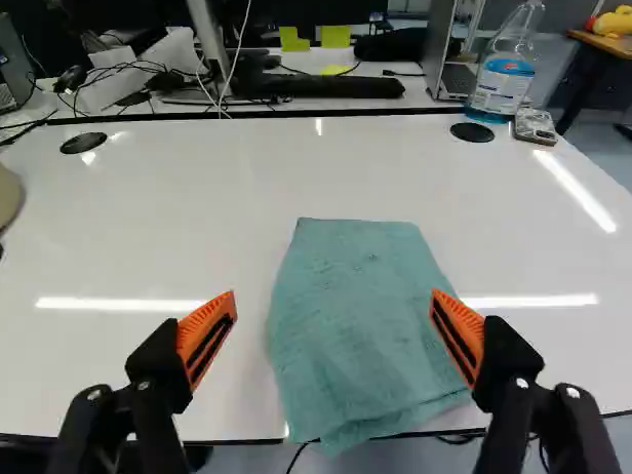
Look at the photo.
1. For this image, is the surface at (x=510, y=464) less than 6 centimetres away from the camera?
No.
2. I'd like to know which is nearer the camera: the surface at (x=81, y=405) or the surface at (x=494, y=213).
The surface at (x=81, y=405).
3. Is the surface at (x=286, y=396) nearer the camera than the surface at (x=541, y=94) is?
Yes.
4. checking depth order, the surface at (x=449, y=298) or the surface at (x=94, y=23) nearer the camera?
The surface at (x=449, y=298).
